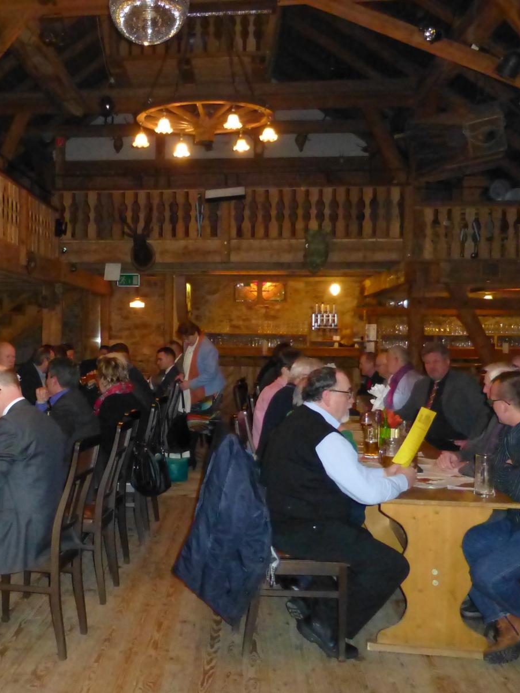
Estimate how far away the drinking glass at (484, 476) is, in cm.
332.2
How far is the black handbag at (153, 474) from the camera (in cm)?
519.5
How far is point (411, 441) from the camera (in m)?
3.244
